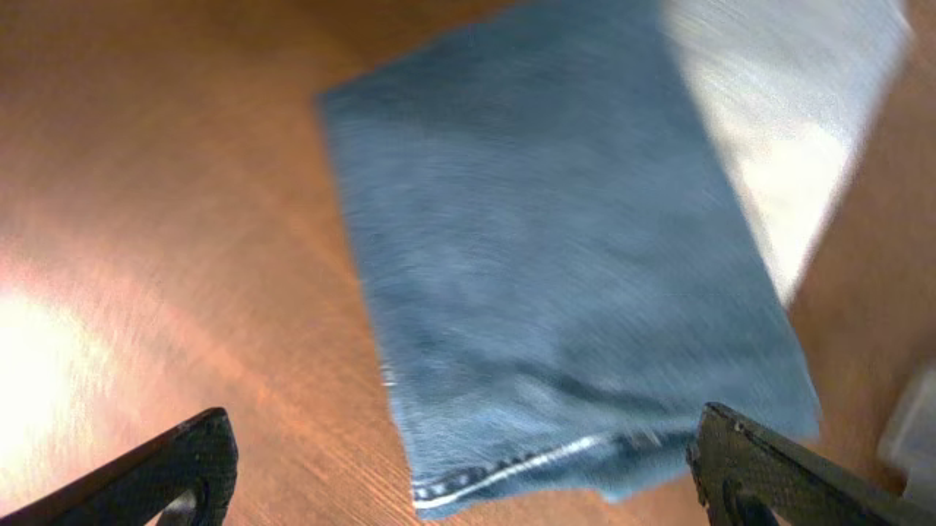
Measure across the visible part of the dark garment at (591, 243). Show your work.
Physical span ≈ 17.9 cm
Endpoints: (371, 318), (735, 196)
Apparent span = √((735 - 371)² + (318 - 196)²) = 384 px
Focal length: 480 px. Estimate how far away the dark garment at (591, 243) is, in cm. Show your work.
Depth = focal length × physical span / apparent span = 480 × 17.9 / 384 = 22.4 cm
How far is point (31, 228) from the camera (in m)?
0.251
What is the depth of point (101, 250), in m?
0.254
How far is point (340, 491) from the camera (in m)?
0.250
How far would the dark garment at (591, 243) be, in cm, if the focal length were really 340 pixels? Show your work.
Depth = focal length × physical span / apparent span = 340 × 17.9 / 384 = 15.8 cm
